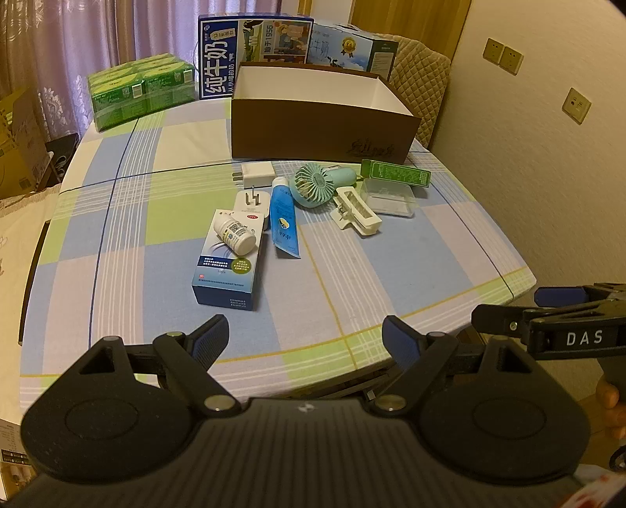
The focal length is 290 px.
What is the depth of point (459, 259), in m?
0.41
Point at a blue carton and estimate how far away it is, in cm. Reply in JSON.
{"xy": [229, 39], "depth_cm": 54.4}
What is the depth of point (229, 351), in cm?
28.5
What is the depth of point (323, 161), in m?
0.53
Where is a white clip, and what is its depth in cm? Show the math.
Pixel: (351, 210)
Edges: (336, 195), (370, 234)
Size in pixels = √((370 - 336)² + (234 - 195)²) = 52 px
Actual size ≈ 7.9 cm
Distance from the camera = focal length × actual size / size in pixels = 290 × 7.9 / 52 = 44.1 cm
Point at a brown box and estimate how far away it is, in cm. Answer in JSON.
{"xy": [290, 110], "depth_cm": 43.8}
